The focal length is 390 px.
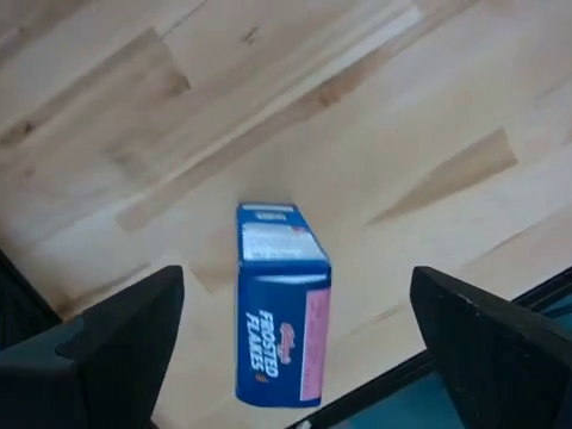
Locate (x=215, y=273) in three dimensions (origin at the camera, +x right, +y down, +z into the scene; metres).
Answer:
(-0.054, 0.045, 0.292)

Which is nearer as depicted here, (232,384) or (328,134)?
(328,134)

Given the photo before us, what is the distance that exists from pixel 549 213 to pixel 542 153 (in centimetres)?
4.9

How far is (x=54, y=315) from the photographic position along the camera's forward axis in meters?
0.285

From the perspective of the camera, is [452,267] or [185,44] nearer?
[185,44]

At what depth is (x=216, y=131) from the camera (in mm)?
264

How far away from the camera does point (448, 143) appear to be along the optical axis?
0.931 ft

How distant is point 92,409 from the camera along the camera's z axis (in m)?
0.060

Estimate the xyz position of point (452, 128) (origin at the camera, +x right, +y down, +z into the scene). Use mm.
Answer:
(118, -62, 281)

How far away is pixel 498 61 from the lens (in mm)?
272

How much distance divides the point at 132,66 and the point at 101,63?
20mm

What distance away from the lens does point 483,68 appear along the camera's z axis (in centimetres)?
27.2

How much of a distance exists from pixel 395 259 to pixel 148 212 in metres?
0.190

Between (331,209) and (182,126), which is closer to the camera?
(182,126)

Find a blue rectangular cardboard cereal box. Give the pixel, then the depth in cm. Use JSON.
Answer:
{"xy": [283, 302], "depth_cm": 16.3}

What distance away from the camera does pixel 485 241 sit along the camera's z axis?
1.010ft

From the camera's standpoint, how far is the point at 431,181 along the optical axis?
29.0 cm

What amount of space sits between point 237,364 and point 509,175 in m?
0.244
